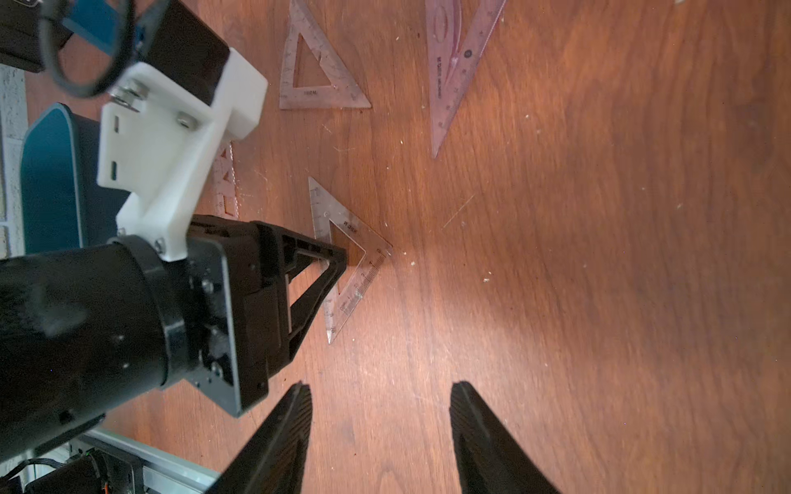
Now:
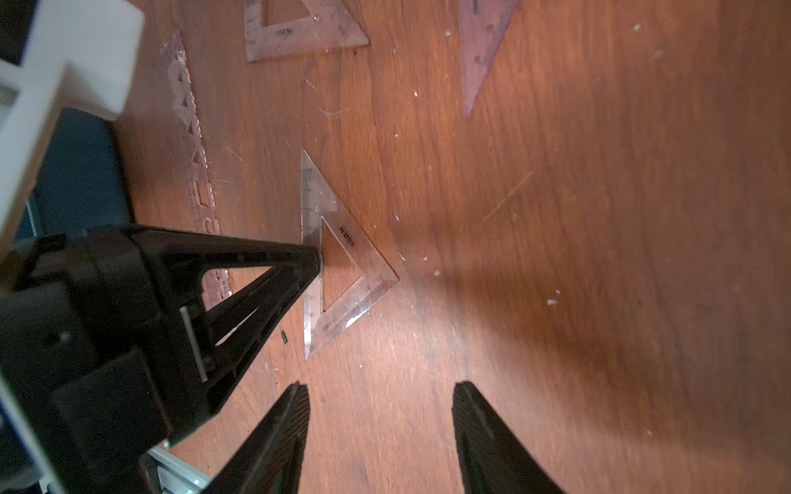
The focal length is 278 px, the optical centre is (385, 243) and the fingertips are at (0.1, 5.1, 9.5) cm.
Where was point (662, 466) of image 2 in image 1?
[555, 390]
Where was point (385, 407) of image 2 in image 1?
[371, 372]
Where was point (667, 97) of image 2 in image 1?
[543, 156]
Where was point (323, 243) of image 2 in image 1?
[333, 242]
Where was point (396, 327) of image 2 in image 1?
[382, 305]
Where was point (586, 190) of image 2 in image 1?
[504, 207]
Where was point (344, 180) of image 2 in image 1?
[348, 197]
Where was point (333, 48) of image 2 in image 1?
[346, 107]
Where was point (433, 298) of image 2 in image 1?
[409, 282]
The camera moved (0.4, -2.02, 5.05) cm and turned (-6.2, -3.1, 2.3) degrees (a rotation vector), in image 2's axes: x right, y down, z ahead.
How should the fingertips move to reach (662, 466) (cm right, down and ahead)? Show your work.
Match in image 1: (555, 390)
Lens distortion: small
Corrected for the turn = (555, 390) rotated by (6.2, 3.1, -2.3) degrees = (573, 351)
Parallax in y = 351 - 466 = -115 px
Pixels from centre = 351 - 243 = 108 px
Depth = (focal length * move down - pixels from centre * move ahead) / parallax = (278 * (-2.02) - 108 * 5.05) / (-115) = (-561.56 - 545.4) / (-115) = -1106.96 / (-115) = 9.6 cm
Right of the camera ≈ 9.6 cm
Down from the camera ≈ 7.2 cm
From the fingertips = (right, down, depth) - fingertips = (9.6, 7.2, 9.6) - (0.1, 5.1, 9.5) = (9.5, 2.1, 0.1) cm
Would closing now pinch that exact spot? no
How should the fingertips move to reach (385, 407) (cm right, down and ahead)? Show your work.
Match in image 1: (371, 372)
Lens distortion: small
Corrected for the turn = (371, 372) rotated by (6.2, 3.1, -2.3) degrees = (391, 337)
Parallax in y = 337 - 407 = -70 px
Pixels from centre = 337 - 243 = 94 px
Depth = (focal length * move down - pixels from centre * move ahead) / parallax = (278 * (-2.02) - 94 * 5.05) / (-70) = (-561.56 - 474.7) / (-70) = -1036.26 / (-70) = 14.8 cm
Right of the camera ≈ 0.0 cm
Down from the camera ≈ 8.1 cm
From the fingertips = (right, down, depth) - fingertips = (0.0, 8.1, 14.8) - (0.1, 5.1, 9.5) = (-0.1, 3.0, 5.3) cm
Would closing now pinch that exact spot? no
